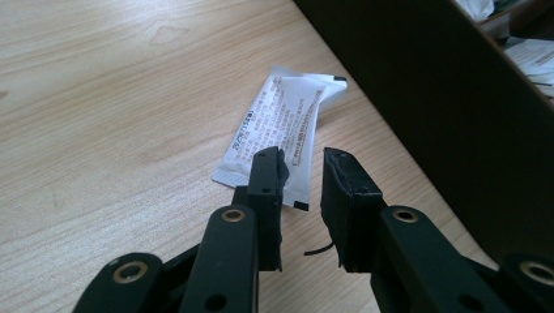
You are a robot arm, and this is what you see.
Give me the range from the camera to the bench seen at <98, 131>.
5 in
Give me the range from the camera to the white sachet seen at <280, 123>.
5 in
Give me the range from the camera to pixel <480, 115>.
4 in
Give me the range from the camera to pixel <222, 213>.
3 in
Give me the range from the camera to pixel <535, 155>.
4 in
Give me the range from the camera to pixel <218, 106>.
5 in
